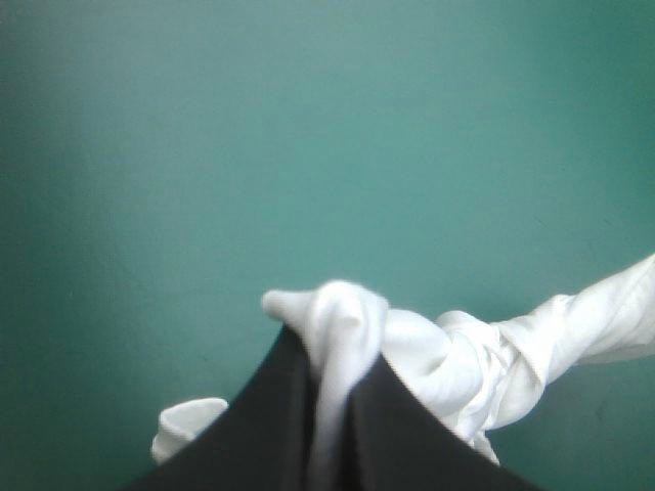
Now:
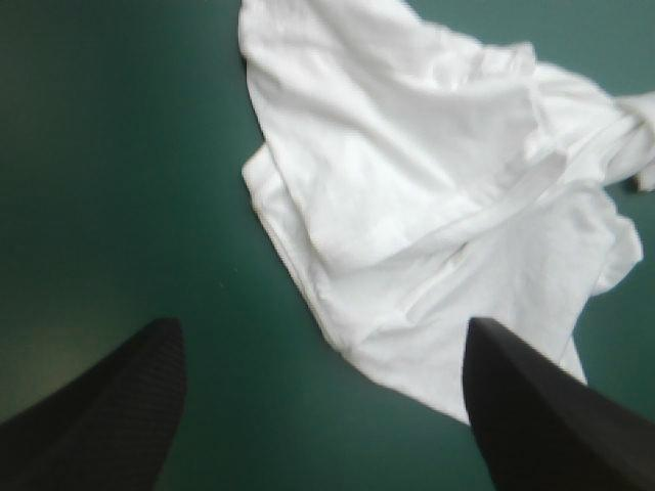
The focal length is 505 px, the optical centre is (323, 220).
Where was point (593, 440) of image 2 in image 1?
on the gripper
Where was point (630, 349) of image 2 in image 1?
out of view
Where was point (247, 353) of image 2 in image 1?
out of view
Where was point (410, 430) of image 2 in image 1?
out of view
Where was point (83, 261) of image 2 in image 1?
out of view
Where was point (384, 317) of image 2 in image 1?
out of view
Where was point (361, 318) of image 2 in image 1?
out of view
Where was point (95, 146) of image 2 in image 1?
out of view
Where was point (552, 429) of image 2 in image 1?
on the gripper
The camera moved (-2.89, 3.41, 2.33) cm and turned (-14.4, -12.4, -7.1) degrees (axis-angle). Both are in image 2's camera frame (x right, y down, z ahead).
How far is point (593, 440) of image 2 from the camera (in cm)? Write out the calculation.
In image 1: it moves with the camera, so can't triangulate
Estimated depth ≈ 7.0 cm
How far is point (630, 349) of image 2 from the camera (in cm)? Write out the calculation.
In image 1: out of view, so can't triangulate
Estimated depth ≈ 34.2 cm
